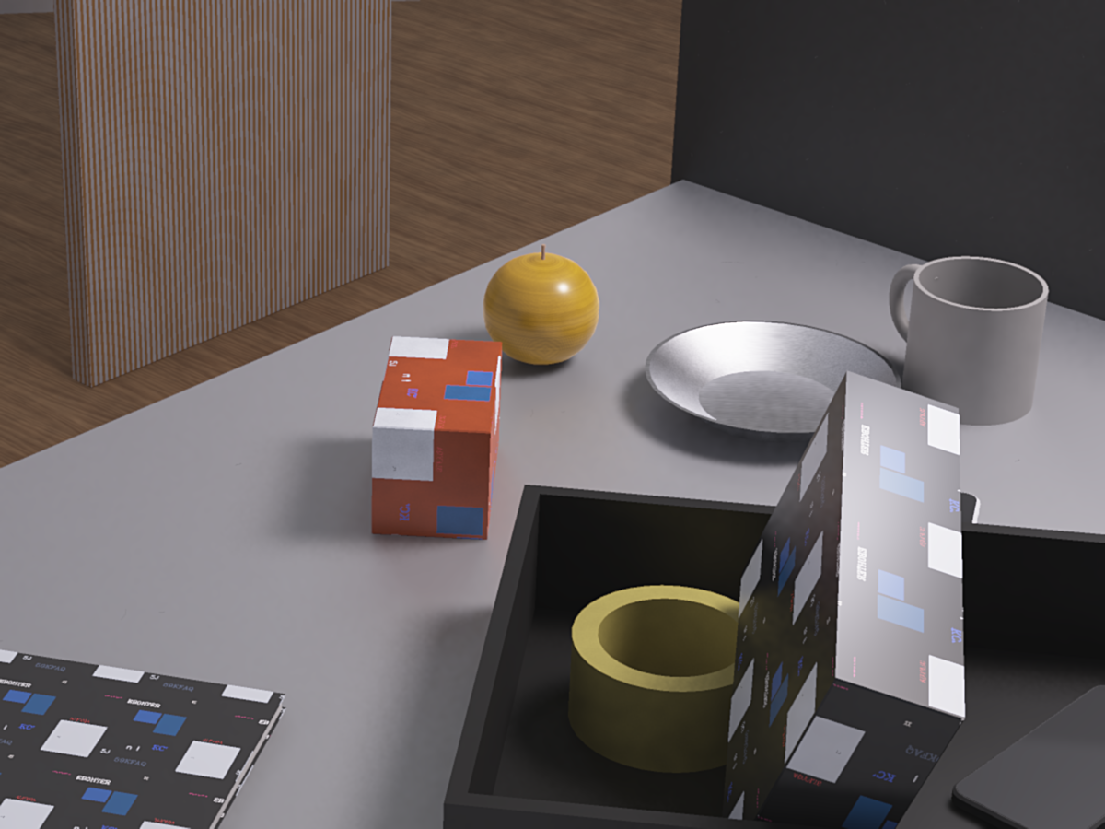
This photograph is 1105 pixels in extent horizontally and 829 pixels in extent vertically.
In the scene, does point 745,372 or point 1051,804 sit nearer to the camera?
point 1051,804

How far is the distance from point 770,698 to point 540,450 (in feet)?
1.444

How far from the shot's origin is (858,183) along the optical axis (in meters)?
1.904

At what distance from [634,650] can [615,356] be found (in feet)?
1.328

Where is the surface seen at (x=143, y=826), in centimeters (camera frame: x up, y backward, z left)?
(-19.5, -121.5, 19.4)

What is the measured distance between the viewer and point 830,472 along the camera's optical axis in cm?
121.1

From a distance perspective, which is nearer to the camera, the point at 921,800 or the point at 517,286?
the point at 921,800

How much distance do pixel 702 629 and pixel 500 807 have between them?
24.6 centimetres

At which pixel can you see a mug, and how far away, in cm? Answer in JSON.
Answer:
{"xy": [971, 340], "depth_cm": 162.3}

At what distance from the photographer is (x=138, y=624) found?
1393mm

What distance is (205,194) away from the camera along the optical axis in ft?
11.067

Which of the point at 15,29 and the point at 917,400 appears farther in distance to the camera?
the point at 15,29

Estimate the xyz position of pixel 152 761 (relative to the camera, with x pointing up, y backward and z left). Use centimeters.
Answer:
(-17.1, -126.3, 19.7)

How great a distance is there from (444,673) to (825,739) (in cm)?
31.4

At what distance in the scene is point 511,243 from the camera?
3812 mm

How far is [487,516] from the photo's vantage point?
4.867 ft

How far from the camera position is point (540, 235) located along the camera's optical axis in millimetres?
3845

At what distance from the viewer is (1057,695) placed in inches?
53.54
